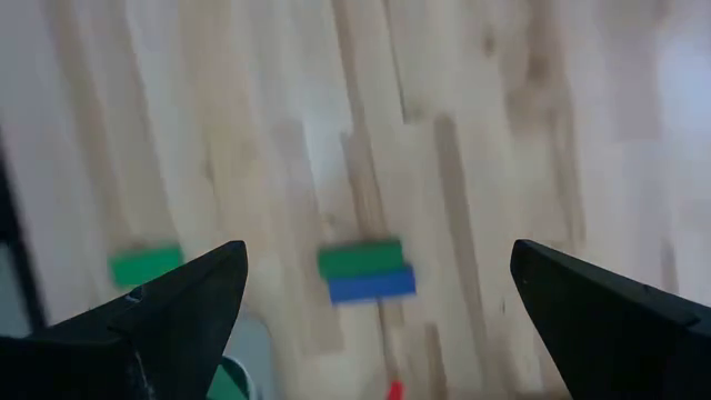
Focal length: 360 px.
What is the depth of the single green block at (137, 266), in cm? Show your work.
Physical span ≈ 6.4 cm
Edge pixels: (112, 276), (179, 250)
Apparent span = √((179 - 112)² + (276 - 250)²) = 72 px
Depth = focal length · physical span / apparent span = 360 · 6.4 / 72 = 32.0 cm
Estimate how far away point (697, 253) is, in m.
0.319
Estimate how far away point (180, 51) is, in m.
0.316
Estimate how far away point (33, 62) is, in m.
0.320
